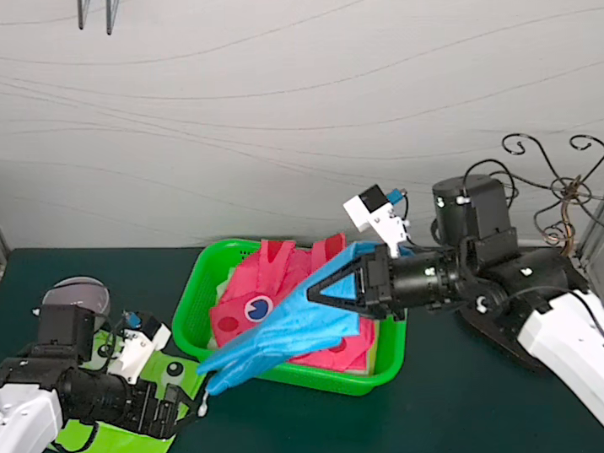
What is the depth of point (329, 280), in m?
0.696
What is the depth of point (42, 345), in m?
0.684
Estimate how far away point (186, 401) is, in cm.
77.5
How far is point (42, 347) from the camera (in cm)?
68.3
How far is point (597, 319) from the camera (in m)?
0.530
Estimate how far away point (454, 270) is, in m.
0.629
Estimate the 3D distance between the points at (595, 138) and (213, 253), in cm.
63.8
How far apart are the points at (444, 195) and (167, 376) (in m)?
0.589
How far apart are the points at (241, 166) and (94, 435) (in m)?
0.580
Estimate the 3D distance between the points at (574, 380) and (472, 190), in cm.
19.6
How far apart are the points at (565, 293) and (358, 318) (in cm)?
21.5
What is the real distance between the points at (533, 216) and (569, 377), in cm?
34.7
